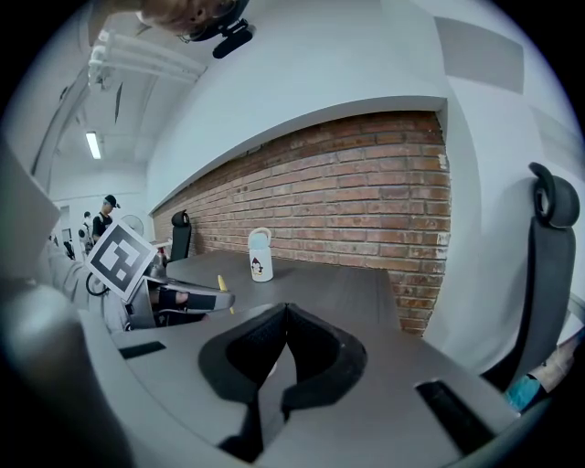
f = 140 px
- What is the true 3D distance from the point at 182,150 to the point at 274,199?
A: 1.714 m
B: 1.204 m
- B
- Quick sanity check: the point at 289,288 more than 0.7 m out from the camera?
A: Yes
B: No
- B
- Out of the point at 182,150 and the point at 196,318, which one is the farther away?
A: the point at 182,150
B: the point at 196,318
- A
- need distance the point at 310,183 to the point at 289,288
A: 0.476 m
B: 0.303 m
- A
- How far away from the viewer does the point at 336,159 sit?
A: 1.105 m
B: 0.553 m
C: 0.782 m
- B
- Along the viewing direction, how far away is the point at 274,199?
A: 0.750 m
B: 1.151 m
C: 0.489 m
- A
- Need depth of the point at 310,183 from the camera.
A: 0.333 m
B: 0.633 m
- B
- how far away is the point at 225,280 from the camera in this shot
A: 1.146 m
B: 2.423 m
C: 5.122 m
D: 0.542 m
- D
